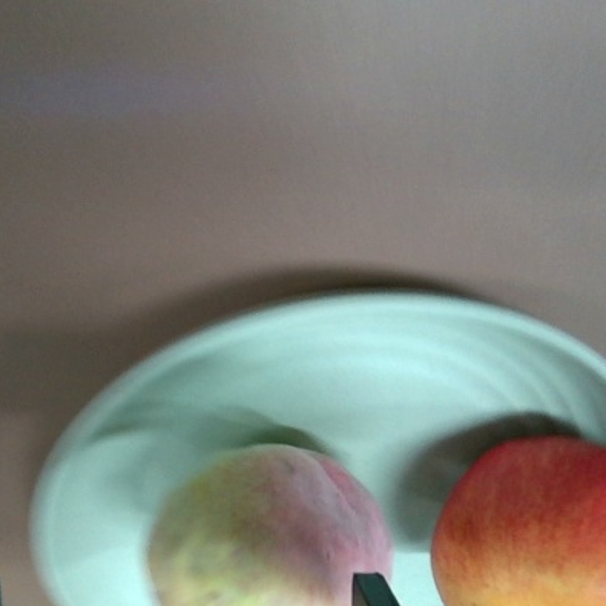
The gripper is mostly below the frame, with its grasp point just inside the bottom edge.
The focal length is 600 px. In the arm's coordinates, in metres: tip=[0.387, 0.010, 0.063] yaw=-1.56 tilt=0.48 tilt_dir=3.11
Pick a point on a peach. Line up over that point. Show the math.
Peach: pixel (260, 545)
Spot straight below the gripper: (180, 549)
Offset right in the picture: about 0.023 m
Offset up in the picture: about 0.005 m
Picture right, in the arm's axes = (cos(yaw), sin(yaw)) = (cos(-1.56), sin(-1.56)) = (0.011, -1.000)
Picture up, in the arm's axes = (-sin(yaw), cos(yaw)) = (1.000, 0.011)
Move = offset right * picture right + offset up * picture up = 0.023 * (0.011, -1.000) + 0.005 * (1.000, 0.011) = (0.005, -0.023) m
Goal = tip + move = (0.387, 0.010) + (0.005, -0.023) = (0.392, -0.013) m
Length of the move = sqrt(0.005^2 + (-0.023)^2) = 0.024 m
Lined up before the move (within 0.02 m)? 0.024 >= 0.02, so no
